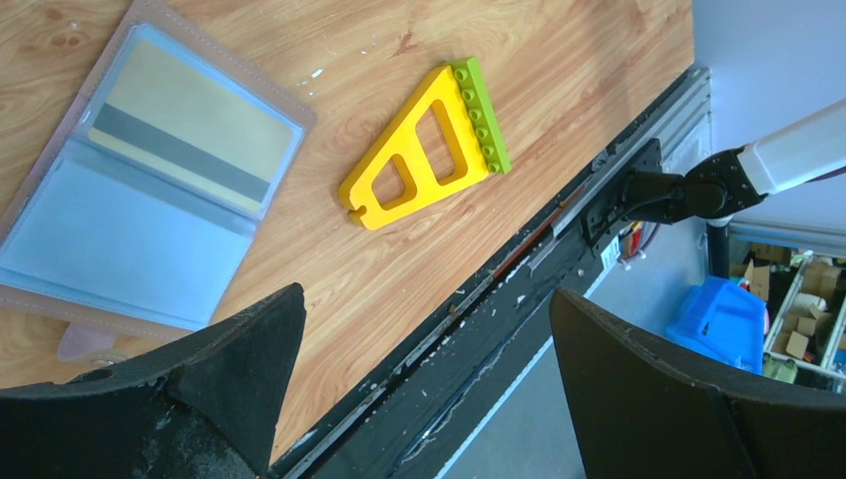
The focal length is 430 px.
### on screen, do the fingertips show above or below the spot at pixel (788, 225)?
Below

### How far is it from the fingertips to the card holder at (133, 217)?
About 162 mm

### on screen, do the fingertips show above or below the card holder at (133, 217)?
Below

